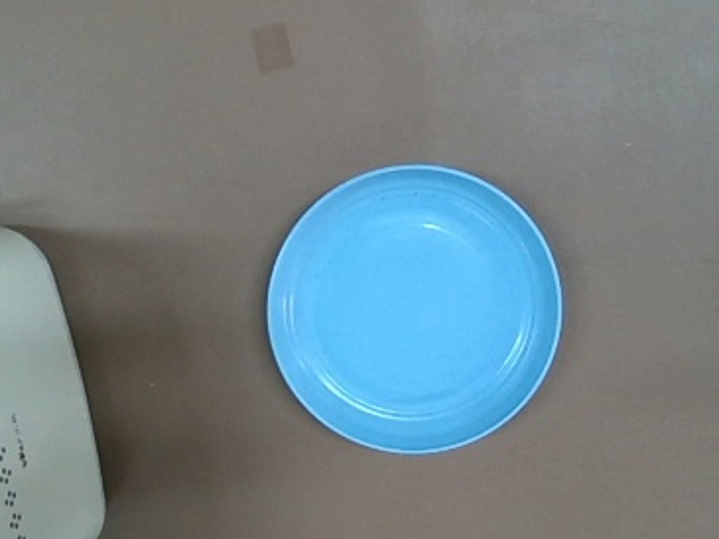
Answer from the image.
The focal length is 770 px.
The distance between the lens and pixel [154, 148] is 20.7 inches.
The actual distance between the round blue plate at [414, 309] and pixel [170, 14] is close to 10.2 inches.
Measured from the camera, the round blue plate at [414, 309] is 21.0 inches away.
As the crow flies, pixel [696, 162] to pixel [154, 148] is 14.6 inches.
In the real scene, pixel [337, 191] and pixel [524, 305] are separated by 5.9 inches, point to point.
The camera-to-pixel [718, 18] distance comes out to 20.4 inches.
